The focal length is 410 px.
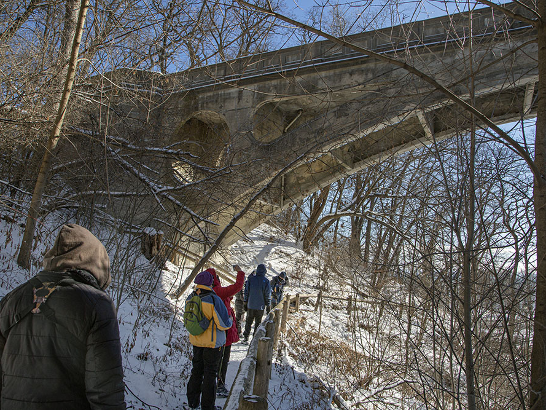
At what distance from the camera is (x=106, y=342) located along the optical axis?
6.16ft

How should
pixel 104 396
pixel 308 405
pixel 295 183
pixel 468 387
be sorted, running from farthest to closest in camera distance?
1. pixel 295 183
2. pixel 308 405
3. pixel 468 387
4. pixel 104 396

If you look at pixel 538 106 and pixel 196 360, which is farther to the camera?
pixel 196 360

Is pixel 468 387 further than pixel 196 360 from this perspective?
No

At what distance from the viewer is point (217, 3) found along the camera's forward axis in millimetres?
2346

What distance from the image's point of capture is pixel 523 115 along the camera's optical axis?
103 inches

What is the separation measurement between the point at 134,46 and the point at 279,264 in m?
12.7

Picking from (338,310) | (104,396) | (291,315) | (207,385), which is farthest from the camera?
(338,310)

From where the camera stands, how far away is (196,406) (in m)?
4.50

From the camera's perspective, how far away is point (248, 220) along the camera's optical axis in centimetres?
1145

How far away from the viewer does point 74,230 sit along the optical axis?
82.2 inches

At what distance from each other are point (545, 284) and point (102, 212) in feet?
22.9

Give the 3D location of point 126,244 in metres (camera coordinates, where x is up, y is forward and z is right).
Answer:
(-0.86, 9.04, -3.20)

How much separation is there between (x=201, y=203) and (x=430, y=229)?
4.93m

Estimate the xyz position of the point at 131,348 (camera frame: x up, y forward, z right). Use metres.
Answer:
(-2.02, 5.86, -2.00)

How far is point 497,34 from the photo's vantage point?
4541 millimetres

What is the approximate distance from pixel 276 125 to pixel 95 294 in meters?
8.11

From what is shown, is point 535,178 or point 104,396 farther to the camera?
point 535,178

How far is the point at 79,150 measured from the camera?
7184mm

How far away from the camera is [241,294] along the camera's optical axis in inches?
352

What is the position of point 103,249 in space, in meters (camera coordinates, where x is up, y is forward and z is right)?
(-0.24, 2.19, -0.89)

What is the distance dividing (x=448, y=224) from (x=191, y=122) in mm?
10063

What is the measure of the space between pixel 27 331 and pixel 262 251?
1685 centimetres
